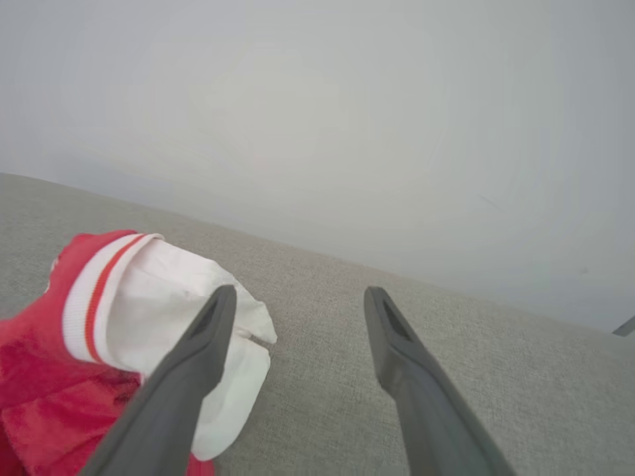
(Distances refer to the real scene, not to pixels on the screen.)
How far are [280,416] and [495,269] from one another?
1.201ft

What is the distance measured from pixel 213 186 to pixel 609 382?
49.7cm

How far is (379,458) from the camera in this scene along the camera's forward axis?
21.4 centimetres

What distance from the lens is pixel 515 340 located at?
1.035ft

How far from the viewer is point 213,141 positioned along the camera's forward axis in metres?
0.440

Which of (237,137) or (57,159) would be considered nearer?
(237,137)

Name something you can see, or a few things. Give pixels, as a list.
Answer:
- white sleeve [170,304]

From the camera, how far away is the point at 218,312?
94 mm

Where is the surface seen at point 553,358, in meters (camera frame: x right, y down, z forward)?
(0.211, 0.108, 0.303)

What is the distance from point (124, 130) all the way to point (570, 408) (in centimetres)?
59.8

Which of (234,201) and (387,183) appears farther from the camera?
(234,201)

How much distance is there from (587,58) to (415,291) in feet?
0.861

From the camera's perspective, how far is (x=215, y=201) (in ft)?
1.663

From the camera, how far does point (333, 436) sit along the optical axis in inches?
8.66

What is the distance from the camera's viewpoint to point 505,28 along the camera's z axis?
0.298m

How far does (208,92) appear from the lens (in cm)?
39.8

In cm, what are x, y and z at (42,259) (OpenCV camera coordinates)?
(-27.9, 2.2, 31.2)

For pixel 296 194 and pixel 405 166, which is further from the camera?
pixel 296 194
